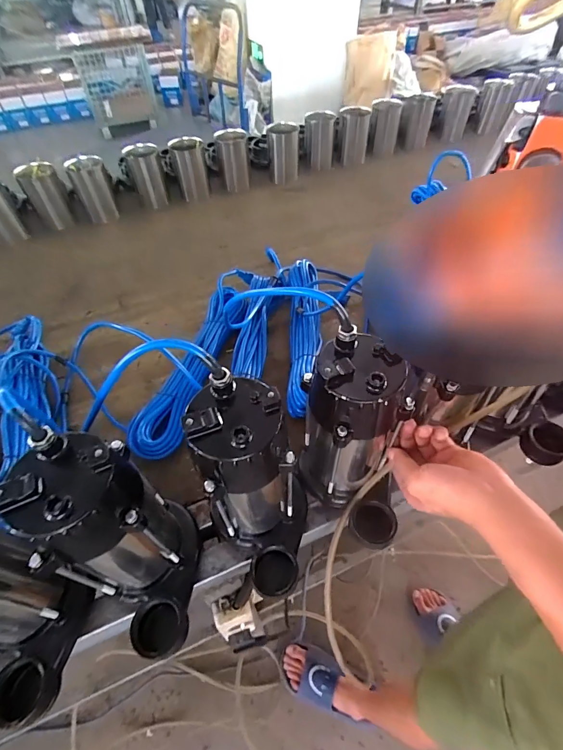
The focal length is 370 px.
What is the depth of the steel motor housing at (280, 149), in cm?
106.0
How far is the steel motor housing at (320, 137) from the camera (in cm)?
111.1
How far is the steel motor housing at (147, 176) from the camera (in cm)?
100.5
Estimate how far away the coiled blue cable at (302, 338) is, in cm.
64.5
